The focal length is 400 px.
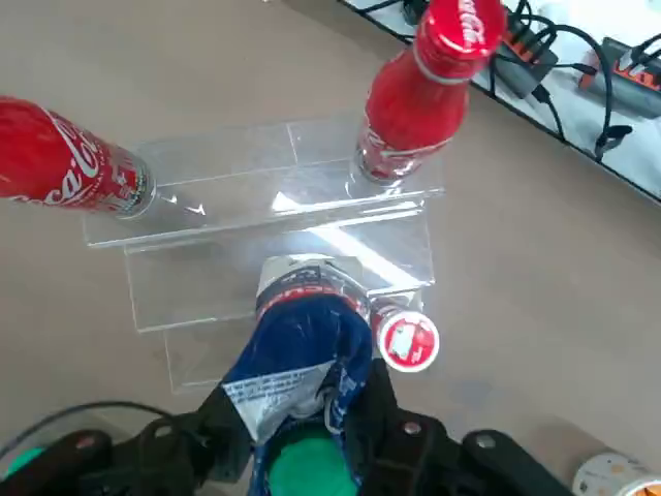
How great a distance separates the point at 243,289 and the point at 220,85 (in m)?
0.249

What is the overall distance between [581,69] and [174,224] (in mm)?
485

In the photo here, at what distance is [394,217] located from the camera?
37.6 cm

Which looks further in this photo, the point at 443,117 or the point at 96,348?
the point at 96,348

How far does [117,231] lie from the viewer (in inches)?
12.29

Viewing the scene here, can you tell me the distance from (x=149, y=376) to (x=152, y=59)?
1.212 feet

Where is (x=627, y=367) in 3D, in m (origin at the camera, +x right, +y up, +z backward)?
(0.356, -0.140, -0.480)

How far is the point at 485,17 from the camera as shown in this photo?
0.133m

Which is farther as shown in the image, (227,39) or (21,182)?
(227,39)

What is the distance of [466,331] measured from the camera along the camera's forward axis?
474mm

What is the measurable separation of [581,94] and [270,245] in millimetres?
413

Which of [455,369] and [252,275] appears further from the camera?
[455,369]

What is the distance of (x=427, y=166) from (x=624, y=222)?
326 mm

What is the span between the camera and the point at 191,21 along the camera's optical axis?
46.1cm

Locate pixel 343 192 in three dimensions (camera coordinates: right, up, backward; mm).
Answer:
(8, 47, -318)

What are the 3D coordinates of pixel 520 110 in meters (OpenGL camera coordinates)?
(0.223, 0.170, -0.474)

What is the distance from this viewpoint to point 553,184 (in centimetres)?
47.5

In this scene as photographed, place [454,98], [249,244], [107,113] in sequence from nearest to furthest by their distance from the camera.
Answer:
[454,98], [249,244], [107,113]

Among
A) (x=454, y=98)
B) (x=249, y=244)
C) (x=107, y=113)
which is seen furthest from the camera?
(x=107, y=113)

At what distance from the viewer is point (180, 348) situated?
18.26 inches

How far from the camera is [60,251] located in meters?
0.459

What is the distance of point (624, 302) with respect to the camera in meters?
0.479

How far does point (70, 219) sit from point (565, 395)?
2.040ft
